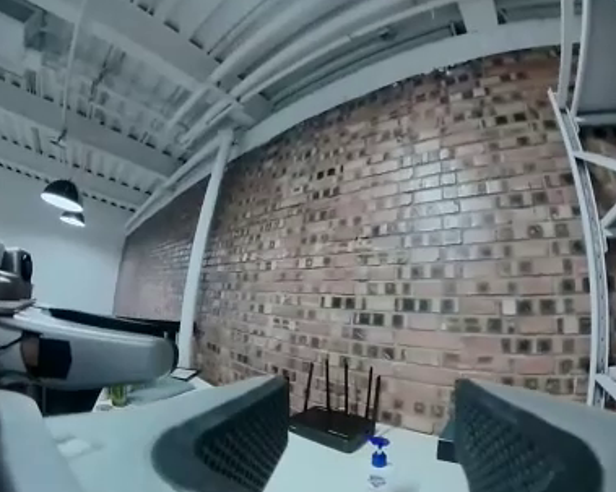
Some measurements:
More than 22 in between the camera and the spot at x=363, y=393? yep
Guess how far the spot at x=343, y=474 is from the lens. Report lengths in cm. 47 cm
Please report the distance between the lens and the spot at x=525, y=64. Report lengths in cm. 66 cm
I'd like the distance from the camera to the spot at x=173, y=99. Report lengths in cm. 226 cm
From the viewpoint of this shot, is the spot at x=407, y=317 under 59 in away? yep
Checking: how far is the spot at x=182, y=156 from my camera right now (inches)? 131 in
